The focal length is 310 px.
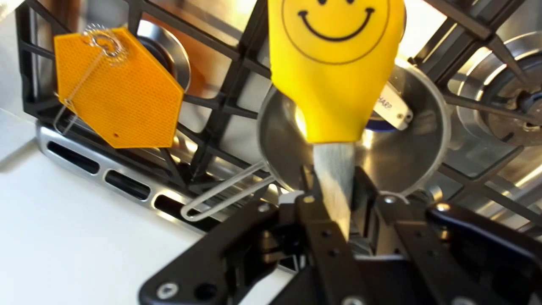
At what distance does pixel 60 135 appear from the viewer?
481mm

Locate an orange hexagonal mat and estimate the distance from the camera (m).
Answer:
[127,106], 0.421 m

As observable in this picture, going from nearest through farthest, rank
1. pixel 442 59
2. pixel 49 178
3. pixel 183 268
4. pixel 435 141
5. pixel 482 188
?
1. pixel 183 268
2. pixel 435 141
3. pixel 442 59
4. pixel 482 188
5. pixel 49 178

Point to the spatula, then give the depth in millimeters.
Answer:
(334,97), 143 millimeters

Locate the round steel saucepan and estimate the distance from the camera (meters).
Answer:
(406, 167), 0.307 meters

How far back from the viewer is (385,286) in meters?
0.085

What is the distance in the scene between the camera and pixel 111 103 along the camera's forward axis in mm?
423

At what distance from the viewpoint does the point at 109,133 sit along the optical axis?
1.493 feet

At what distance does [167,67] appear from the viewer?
43.5cm

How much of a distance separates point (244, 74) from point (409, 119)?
0.204m

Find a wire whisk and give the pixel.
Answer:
(87, 76)

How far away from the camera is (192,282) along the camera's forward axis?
3.33 inches

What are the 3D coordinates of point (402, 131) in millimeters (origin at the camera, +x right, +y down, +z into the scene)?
(143, -24, 344)

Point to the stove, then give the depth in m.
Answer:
(201,114), 0.441 m

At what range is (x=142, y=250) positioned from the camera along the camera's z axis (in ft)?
1.595

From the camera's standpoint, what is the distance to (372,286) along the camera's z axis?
85mm

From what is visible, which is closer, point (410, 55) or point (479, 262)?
point (479, 262)

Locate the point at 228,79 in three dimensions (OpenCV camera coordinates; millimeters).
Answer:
(-59, -97, 408)

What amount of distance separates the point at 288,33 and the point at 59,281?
0.466 metres

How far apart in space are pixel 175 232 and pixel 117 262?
0.313ft

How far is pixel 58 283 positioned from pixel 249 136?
1.061ft

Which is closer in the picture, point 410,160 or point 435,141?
point 435,141
